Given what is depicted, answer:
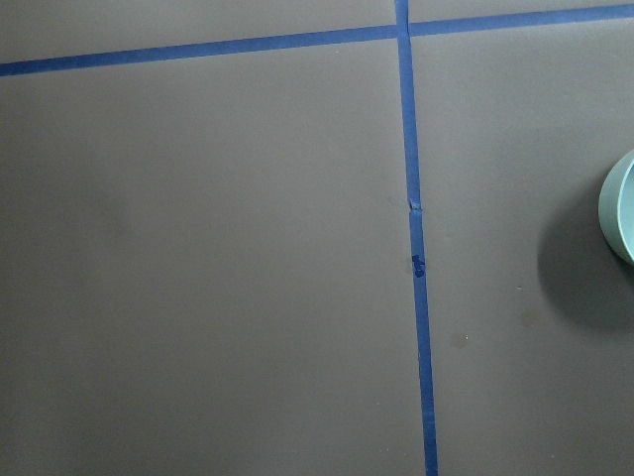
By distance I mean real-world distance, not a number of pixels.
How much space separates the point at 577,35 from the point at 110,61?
1.166 ft

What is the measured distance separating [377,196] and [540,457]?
0.807 feet

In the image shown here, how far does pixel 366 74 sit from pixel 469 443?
0.988 feet

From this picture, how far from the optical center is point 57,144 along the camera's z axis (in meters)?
0.362

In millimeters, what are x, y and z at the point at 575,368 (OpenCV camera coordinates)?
(202, 100, 361)

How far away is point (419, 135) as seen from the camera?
0.353m

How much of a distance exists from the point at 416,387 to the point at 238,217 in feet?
0.639

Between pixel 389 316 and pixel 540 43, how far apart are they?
236 mm

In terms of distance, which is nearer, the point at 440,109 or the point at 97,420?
the point at 440,109

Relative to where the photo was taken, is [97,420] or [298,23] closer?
[298,23]

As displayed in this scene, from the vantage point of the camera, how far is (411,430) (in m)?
0.368

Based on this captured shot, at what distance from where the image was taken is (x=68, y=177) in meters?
0.364

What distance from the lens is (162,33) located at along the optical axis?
1.161 feet

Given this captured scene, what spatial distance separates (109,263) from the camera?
1.207 feet

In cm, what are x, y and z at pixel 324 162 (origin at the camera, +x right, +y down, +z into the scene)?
(0.5, -6.1, 35.6)

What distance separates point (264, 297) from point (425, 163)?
0.163 metres

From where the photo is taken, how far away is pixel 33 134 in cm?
36.3

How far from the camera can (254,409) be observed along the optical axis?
1.219 feet

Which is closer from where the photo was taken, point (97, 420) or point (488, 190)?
point (488, 190)

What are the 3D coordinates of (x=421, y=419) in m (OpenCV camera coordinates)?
(0.083, 0.143, 0.367)

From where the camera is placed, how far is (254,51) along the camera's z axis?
13.87 inches
